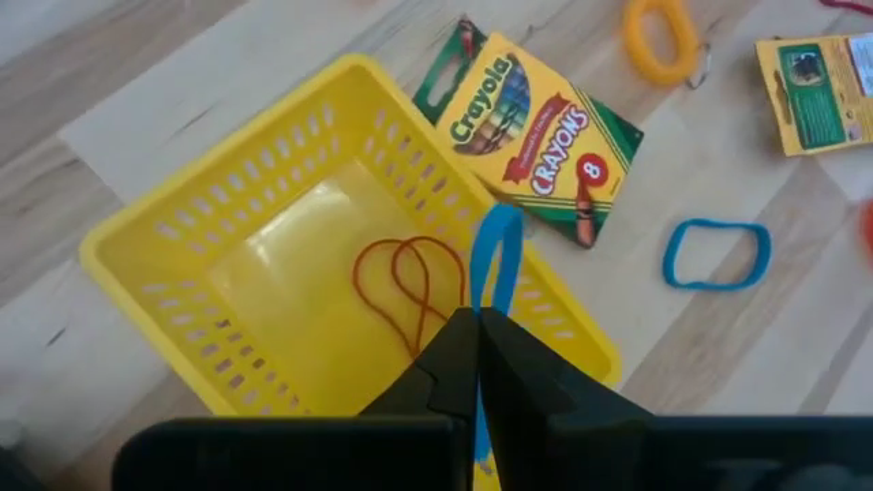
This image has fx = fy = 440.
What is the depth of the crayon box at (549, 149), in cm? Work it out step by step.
True span ≈ 11.3 cm
Edge pixels: (429, 69), (617, 194)
Apparent span = sqrt((617 - 429)^2 + (194 - 69)^2) = 226 px
Distance = focal length * true span / apparent span = 440 * 11.3 / 226 = 22.0 cm
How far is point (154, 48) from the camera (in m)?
0.194
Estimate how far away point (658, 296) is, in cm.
23.4
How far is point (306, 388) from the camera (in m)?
0.187
